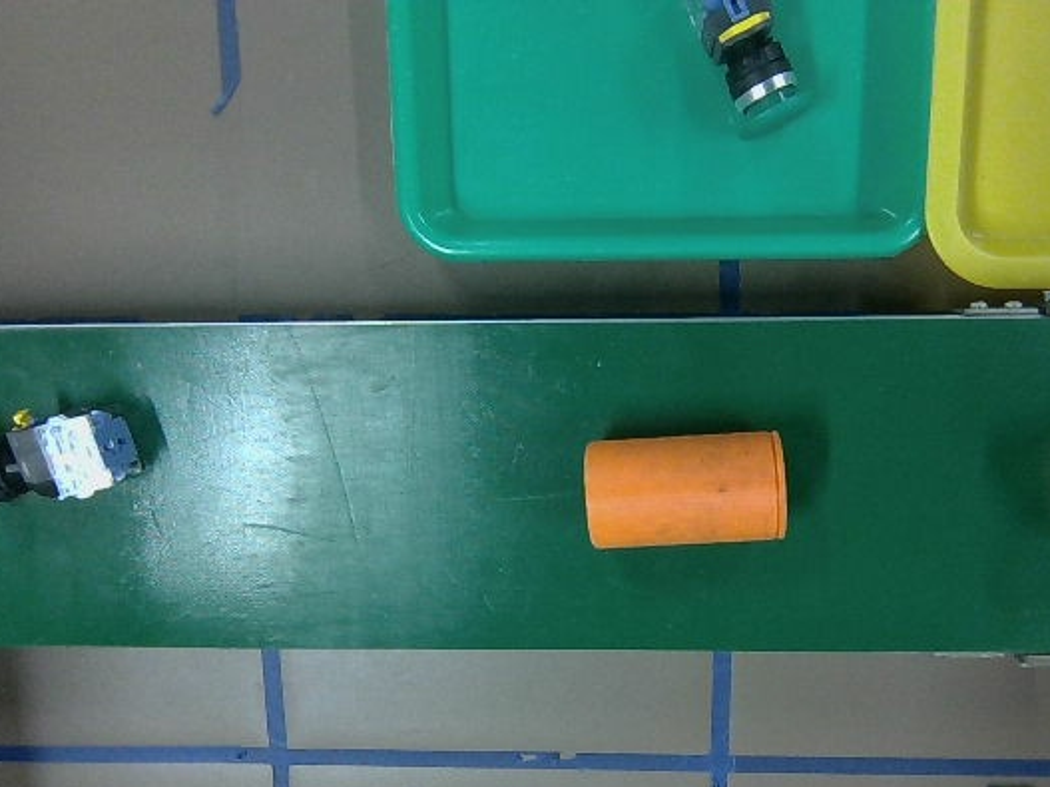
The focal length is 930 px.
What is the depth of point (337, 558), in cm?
42.3
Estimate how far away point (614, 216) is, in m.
0.455
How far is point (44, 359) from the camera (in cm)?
41.2
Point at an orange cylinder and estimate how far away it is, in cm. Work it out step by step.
Pixel: (692, 489)
Endpoints: (587, 496), (785, 484)
Size in pixels = √((785 − 587)² + (496 − 484)²) = 198 px
True size ≈ 8.1 cm
Distance from the camera = focal length × true size ÷ size in pixels = 930 × 8.1 ÷ 198 = 38.0 cm
